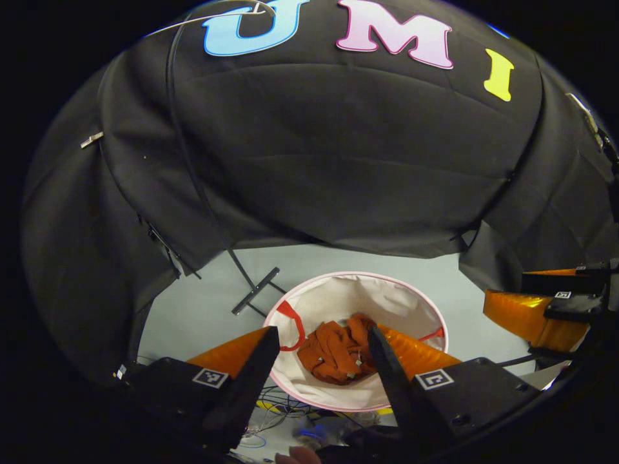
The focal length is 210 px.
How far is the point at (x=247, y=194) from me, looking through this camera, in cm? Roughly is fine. Approximately 75 centimeters.
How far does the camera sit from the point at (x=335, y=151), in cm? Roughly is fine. Estimated at 59 centimeters.
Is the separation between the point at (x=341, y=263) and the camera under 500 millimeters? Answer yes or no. no
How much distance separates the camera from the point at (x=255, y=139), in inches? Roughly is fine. The depth is 22 inches.
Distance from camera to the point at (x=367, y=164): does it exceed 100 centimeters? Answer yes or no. no
